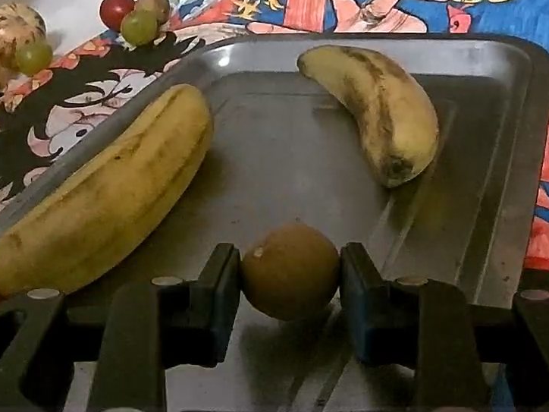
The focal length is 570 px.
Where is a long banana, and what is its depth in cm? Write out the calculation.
Pixel: (109, 199)
Edge pixels: (72, 175), (136, 248)
Span in pixels = √((136 - 72)² + (248 - 175)²) = 97 px
Physical span ≈ 3.7 cm
Depth = focal length · physical span / span in pixels = 570 · 3.7 / 97 = 21.7 cm
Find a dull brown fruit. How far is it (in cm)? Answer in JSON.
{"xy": [291, 272], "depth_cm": 13.5}
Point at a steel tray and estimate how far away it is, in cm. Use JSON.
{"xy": [481, 86], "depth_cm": 25.6}
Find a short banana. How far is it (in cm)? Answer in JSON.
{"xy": [382, 116], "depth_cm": 20.4}
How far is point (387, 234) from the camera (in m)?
0.192
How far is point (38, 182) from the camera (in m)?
0.245
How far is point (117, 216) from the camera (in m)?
0.200
